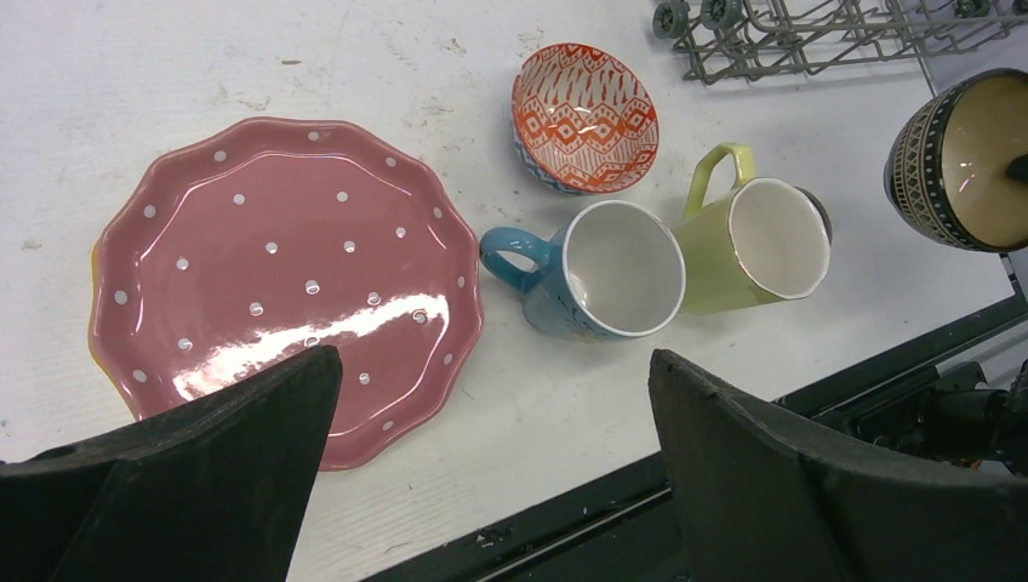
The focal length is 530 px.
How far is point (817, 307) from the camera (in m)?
0.491
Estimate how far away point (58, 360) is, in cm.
28.9
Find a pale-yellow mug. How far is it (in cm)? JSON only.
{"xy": [754, 237], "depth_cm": 36.8}
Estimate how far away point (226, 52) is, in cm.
35.3
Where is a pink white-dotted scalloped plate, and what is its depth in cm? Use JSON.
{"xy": [287, 243], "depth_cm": 29.5}
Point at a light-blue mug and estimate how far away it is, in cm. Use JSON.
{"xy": [601, 290], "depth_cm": 37.9}
